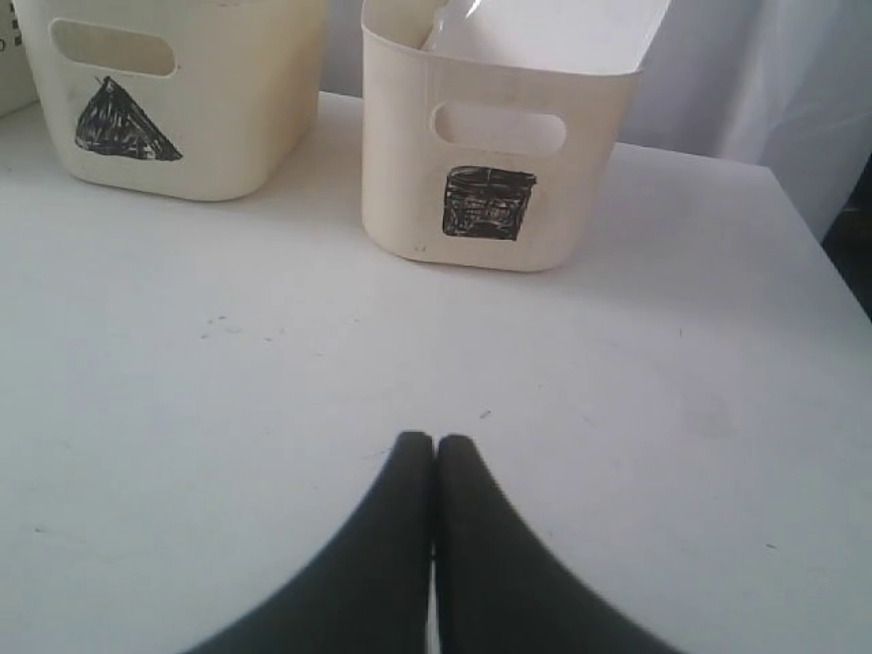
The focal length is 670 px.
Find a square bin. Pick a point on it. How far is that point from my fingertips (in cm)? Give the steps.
Where the fingertips would meet: at (431, 486), depth ≈ 12.0 cm
Square bin: at (491, 177), depth ≈ 41.9 cm
Ahead = object depth - fingertip depth = 41.9 - 12.0 = 29.9 cm
Right of the fingertips ≈ 3.6 cm
Down from the fingertips ≈ -11.3 cm
Straight-line distance = √(ahead² + right² + down²) = √(29.9² + 3.6² + (-11.3)²) = 32.2 cm
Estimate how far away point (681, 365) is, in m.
0.431
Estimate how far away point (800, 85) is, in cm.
73.2
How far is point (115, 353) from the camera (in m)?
0.384
